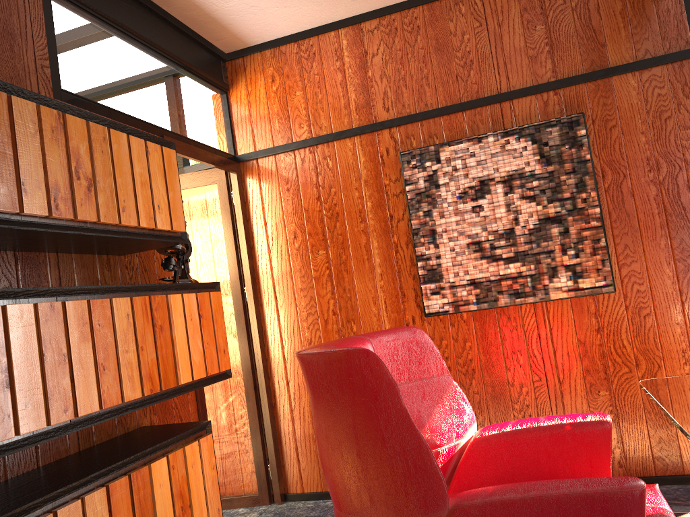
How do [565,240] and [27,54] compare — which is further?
[565,240]

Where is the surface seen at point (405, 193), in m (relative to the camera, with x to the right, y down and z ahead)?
(0.32, -0.34, 3.11)

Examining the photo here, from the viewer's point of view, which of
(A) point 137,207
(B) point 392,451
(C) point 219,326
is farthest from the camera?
(C) point 219,326

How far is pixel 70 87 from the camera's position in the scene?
225 cm

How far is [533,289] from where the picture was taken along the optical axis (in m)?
2.91

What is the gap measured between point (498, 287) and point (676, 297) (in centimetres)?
80

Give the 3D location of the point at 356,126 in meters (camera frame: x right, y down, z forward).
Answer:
(0.06, -0.72, 3.25)

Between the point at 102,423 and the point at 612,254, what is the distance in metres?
2.34

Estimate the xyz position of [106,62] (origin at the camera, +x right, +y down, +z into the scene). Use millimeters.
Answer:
(-992, -813, 2481)

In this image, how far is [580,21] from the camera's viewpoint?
2917 mm

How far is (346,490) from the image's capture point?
1324 mm

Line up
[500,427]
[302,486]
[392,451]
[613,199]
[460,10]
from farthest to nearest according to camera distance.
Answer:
[302,486], [460,10], [613,199], [500,427], [392,451]

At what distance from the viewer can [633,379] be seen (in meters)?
2.81

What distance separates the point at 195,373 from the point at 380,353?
32.0 inches

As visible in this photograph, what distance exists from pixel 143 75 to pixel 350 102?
43.1 inches

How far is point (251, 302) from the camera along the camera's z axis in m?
3.35

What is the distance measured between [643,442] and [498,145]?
1.57 metres

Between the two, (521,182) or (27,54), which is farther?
(521,182)

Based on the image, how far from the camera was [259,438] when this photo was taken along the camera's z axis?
10.9 feet

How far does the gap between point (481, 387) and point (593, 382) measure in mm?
530

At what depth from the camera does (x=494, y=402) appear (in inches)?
118

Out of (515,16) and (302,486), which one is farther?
(302,486)

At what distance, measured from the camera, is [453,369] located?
3067 mm
